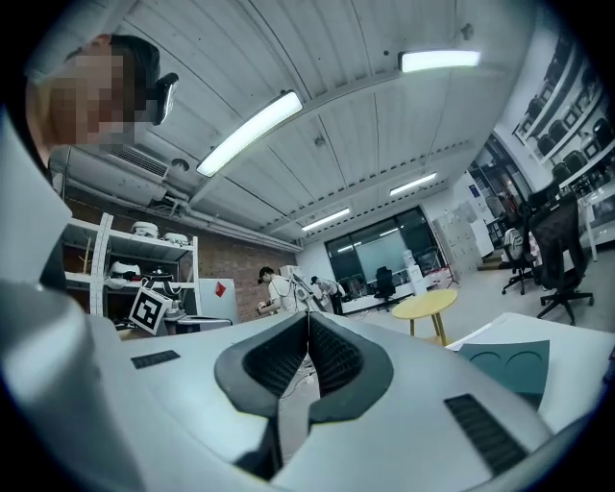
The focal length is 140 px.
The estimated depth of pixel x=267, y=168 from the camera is 79 in.
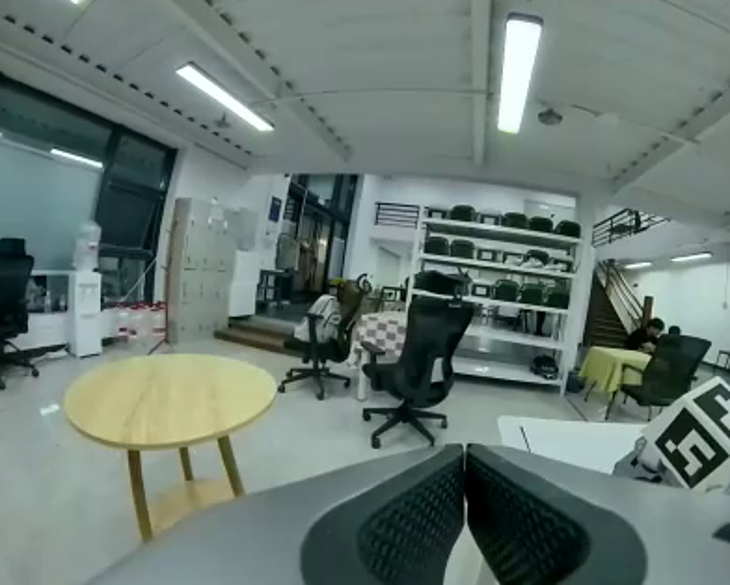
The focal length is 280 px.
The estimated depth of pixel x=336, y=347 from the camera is 102 in.
